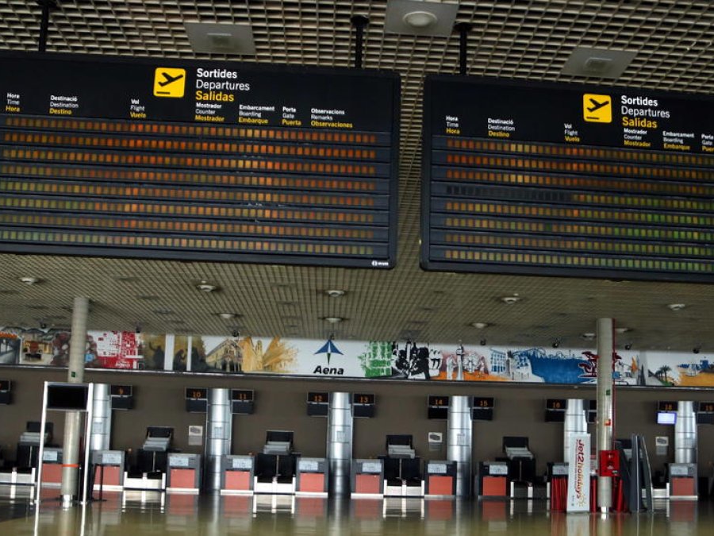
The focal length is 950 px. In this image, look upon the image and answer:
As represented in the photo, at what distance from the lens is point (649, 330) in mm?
19347

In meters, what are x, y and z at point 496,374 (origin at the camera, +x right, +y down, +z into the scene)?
(3.37, 2.57, 22.75)

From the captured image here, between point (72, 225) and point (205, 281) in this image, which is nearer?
point (72, 225)

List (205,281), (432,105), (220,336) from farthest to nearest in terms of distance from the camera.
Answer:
1. (220,336)
2. (205,281)
3. (432,105)

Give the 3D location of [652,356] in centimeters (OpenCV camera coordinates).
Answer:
(734, 219, 2324)

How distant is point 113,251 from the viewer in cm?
522

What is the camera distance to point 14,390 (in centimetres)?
2295

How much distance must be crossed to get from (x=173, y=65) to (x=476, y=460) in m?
19.3

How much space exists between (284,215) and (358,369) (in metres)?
17.6

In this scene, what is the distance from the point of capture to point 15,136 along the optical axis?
5.23 metres

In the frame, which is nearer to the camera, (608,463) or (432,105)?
(432,105)

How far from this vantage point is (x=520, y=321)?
18284 millimetres

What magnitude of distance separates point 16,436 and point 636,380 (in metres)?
15.1

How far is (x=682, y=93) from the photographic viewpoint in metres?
5.34

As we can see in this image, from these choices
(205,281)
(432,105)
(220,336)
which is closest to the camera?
(432,105)

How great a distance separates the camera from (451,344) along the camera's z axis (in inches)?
895

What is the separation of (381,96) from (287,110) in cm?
53

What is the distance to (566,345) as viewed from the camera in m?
22.5

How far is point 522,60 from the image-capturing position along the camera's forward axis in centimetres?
601

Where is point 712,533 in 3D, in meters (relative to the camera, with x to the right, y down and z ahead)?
(4.81, 3.59, 12.65)

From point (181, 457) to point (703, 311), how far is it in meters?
11.9

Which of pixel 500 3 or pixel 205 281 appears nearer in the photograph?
pixel 500 3

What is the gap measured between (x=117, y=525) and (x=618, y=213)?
8634mm
